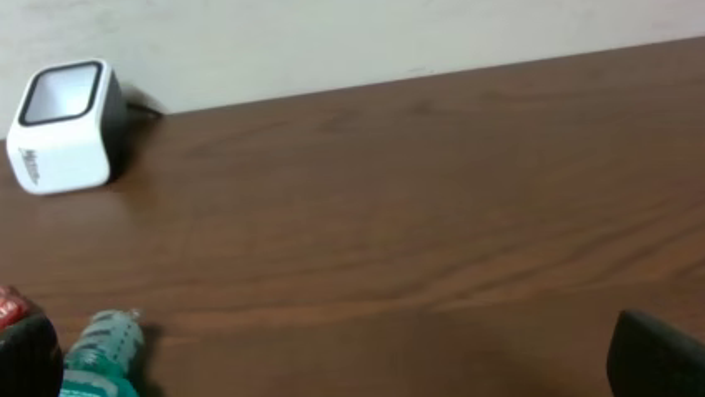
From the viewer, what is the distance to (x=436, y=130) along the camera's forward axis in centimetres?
49.3

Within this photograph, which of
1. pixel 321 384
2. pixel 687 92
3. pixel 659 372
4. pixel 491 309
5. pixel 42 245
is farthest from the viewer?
pixel 687 92

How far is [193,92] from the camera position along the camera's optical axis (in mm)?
580

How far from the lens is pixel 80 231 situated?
0.431 metres

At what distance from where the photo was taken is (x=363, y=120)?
525mm

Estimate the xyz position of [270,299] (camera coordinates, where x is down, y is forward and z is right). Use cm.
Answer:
(6.4, 34.2, -5.2)

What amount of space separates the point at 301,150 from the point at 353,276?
178 mm

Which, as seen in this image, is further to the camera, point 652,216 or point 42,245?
point 42,245

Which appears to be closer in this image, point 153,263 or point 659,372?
point 659,372

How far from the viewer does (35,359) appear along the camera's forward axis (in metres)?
0.084

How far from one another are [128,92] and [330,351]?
0.412m

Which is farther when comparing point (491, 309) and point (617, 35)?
point (617, 35)

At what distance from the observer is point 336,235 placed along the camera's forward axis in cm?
38.8

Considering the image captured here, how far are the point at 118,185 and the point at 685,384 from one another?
1.589 feet

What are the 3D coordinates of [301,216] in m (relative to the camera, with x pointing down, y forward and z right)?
(0.014, 0.412, -0.039)

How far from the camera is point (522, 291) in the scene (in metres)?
0.325

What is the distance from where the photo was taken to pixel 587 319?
302 millimetres

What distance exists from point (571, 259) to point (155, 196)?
33.1cm

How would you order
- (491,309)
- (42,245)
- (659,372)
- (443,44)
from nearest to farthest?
(659,372) < (491,309) < (42,245) < (443,44)

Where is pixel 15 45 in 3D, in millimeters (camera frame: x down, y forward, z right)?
(-161, 542, -355)

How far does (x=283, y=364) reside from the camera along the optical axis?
30.1 centimetres

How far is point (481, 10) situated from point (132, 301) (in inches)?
16.76

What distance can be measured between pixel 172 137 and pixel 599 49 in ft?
1.519
